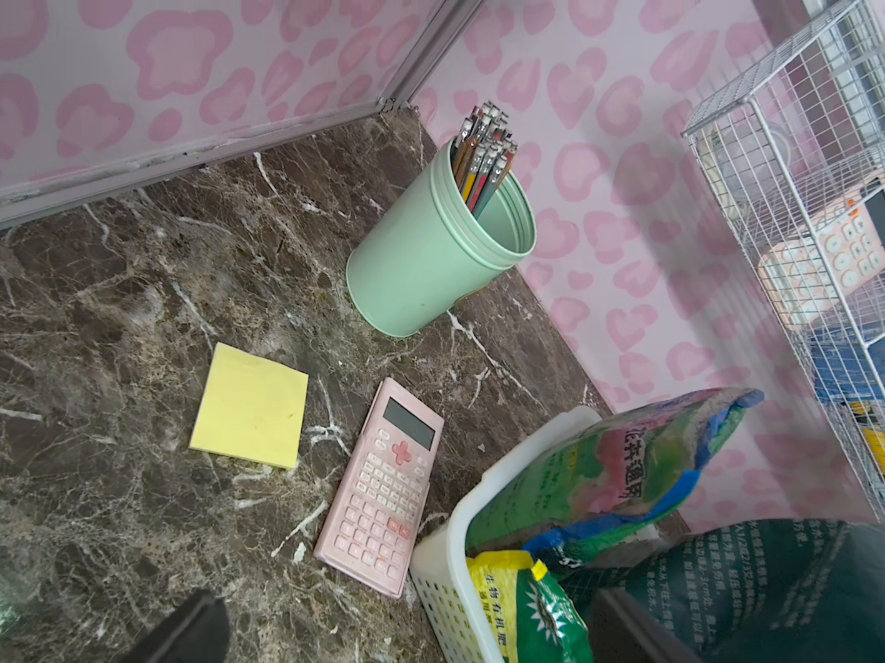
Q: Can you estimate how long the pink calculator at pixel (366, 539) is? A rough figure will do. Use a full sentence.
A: The estimate for the length of the pink calculator at pixel (366, 539) is 6 in.
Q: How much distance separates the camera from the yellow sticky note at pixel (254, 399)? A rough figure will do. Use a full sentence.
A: In this image, the depth of the yellow sticky note at pixel (254, 399) is roughly 13 in.
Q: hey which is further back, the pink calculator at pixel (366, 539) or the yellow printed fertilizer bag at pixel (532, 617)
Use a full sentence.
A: When the pink calculator at pixel (366, 539) and the yellow printed fertilizer bag at pixel (532, 617) are compared by camera distance, the farther is the pink calculator.
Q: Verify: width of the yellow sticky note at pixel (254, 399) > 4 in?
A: Nope.
